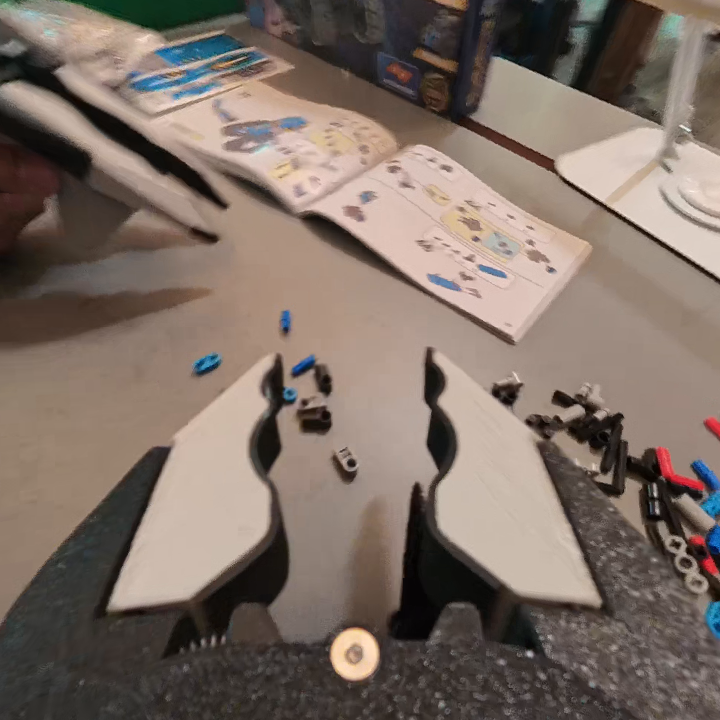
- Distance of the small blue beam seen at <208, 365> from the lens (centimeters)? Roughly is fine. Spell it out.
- Twenty-two centimetres.
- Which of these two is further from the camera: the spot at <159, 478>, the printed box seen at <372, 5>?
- The printed box seen at <372, 5>.
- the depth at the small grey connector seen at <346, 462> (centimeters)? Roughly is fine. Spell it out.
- Nineteen centimetres.
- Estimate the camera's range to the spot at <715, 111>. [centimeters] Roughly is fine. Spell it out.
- Two hundred twenty-three centimetres.
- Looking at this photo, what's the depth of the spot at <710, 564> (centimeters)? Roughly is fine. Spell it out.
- Seventeen centimetres.
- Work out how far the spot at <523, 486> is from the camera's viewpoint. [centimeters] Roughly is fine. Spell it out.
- Eight centimetres.
